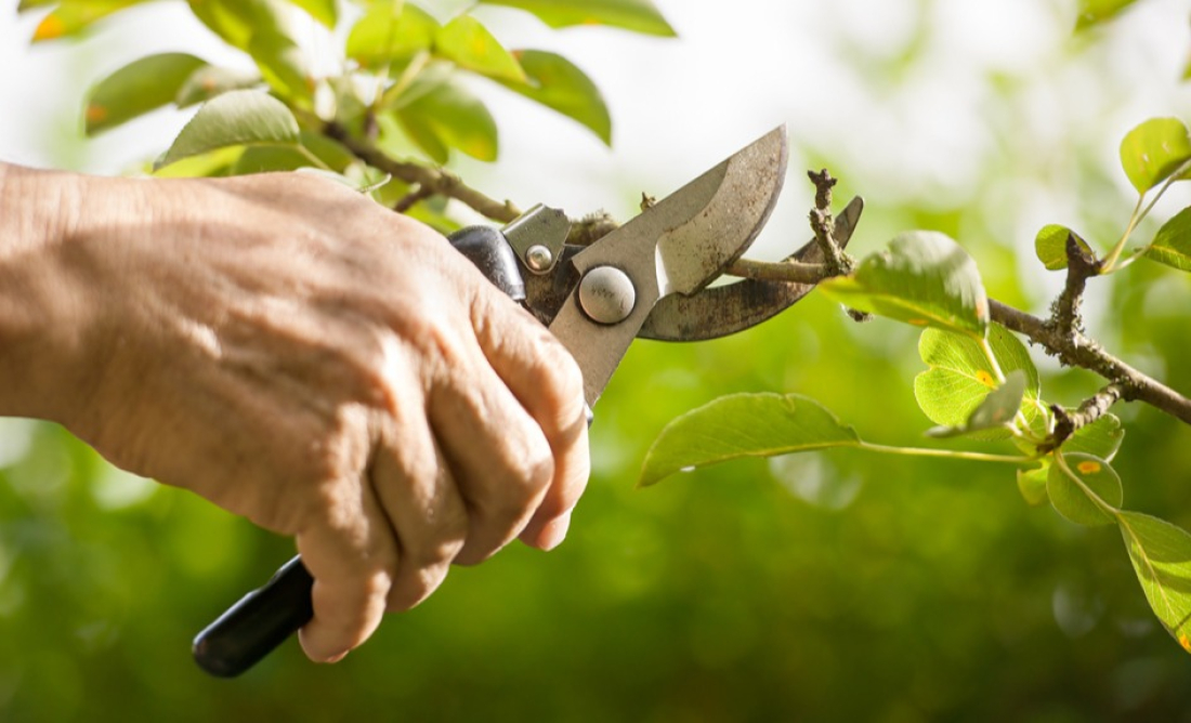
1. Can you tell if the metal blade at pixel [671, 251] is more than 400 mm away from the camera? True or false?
True.
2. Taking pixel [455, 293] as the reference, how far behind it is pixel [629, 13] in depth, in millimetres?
125 mm.
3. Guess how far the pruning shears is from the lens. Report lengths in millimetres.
486 mm.
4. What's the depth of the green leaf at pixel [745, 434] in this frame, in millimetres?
450 mm.
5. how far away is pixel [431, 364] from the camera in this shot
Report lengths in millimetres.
423 mm.
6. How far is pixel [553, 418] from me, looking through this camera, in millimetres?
447 mm.
